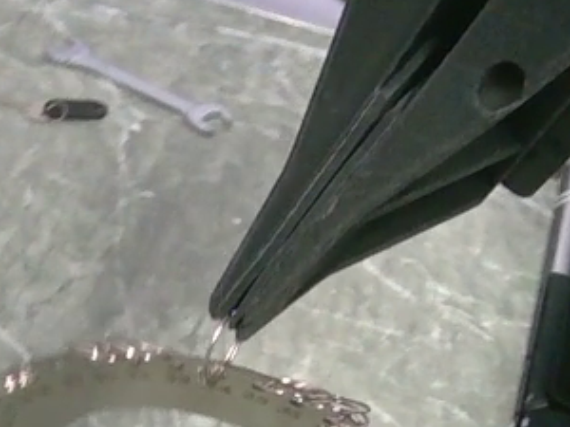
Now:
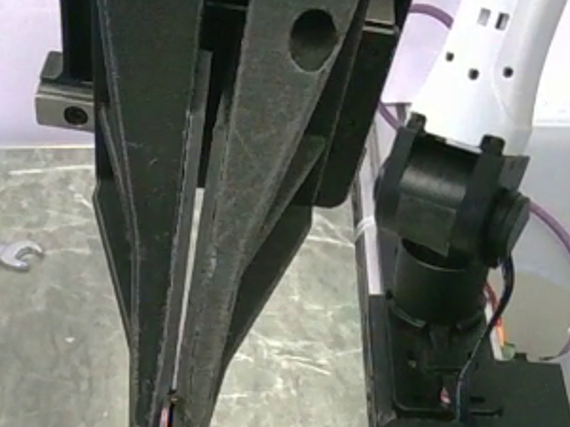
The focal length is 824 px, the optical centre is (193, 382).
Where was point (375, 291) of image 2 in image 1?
[560, 269]
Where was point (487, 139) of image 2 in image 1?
out of view
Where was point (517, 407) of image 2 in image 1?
out of view
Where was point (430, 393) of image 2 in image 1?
out of view
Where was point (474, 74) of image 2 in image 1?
out of view
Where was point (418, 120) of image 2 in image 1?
out of view
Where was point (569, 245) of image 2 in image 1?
out of view
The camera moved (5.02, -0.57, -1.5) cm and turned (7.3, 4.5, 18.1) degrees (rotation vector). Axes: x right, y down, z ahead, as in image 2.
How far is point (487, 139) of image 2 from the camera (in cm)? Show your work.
Match in image 1: out of view, so can't triangulate
Estimated depth ~ 45.9 cm
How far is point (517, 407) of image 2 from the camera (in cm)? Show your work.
Match in image 1: out of view, so can't triangulate
Estimated depth ~ 53.1 cm
